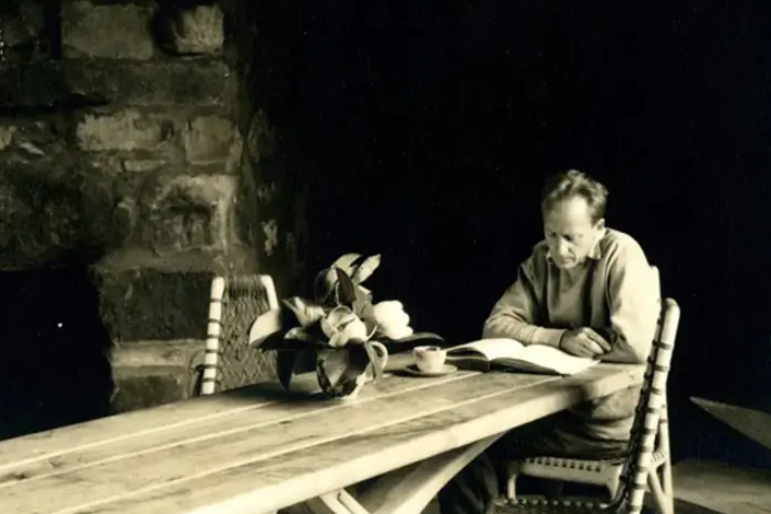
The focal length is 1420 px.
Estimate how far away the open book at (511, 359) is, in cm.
363.9
